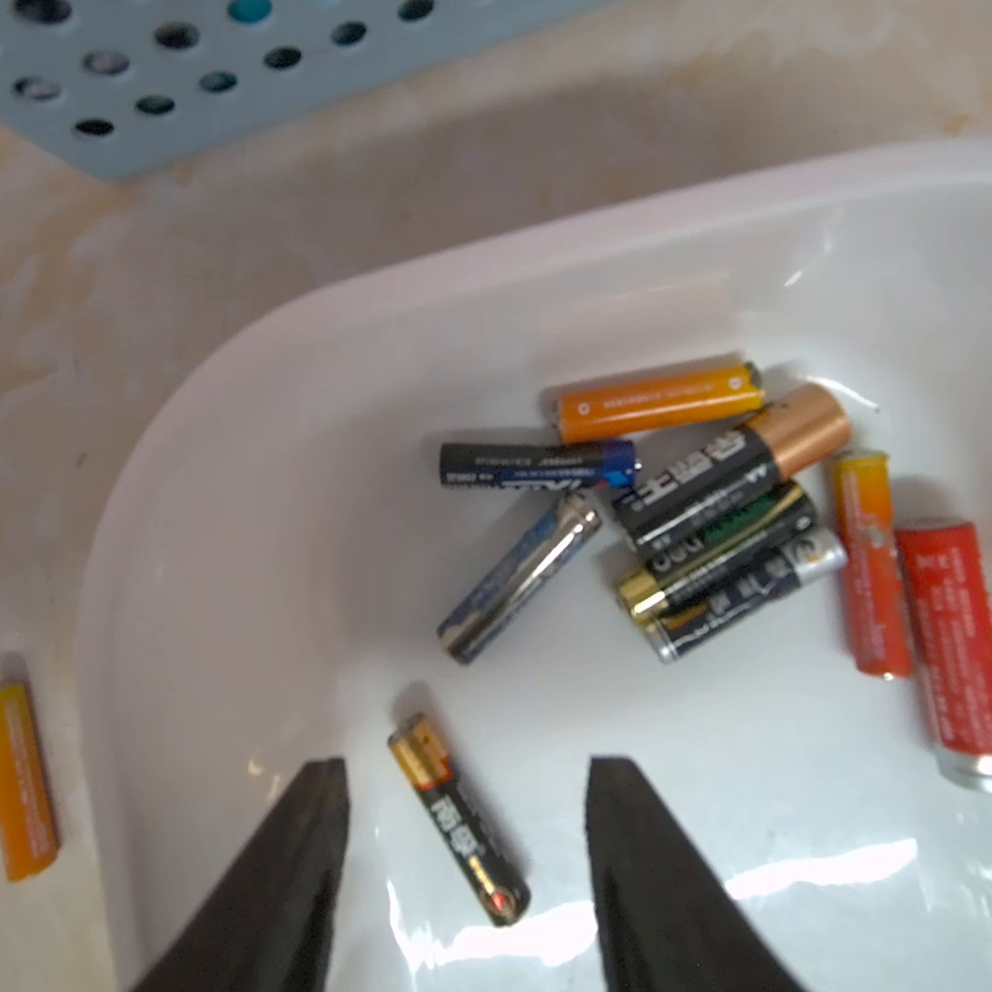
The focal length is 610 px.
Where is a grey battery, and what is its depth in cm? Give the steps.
Pixel: (813, 556)
Edge pixels: (650, 644), (841, 543)
Span in pixels = sqrt((841 - 650)^2 + (644 - 543)^2) = 216 px
Actual span ≈ 4.4 cm
Depth = focal length * actual span / span in pixels = 610 * 4.4 / 216 = 12.4 cm
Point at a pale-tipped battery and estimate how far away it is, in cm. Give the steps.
Pixel: (553, 540)
Edge pixels: (447, 652), (593, 499)
Span in pixels = sqrt((593 - 447)^2 + (652 - 499)^2) = 211 px
Actual span ≈ 4.5 cm
Depth = focal length * actual span / span in pixels = 610 * 4.5 / 211 = 13.0 cm
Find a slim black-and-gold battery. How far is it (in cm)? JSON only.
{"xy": [413, 741], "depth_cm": 13.9}
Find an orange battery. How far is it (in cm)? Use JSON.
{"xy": [2, 704], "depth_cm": 14.9}
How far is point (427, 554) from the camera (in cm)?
14.5
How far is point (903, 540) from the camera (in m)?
0.128
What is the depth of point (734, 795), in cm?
13.6
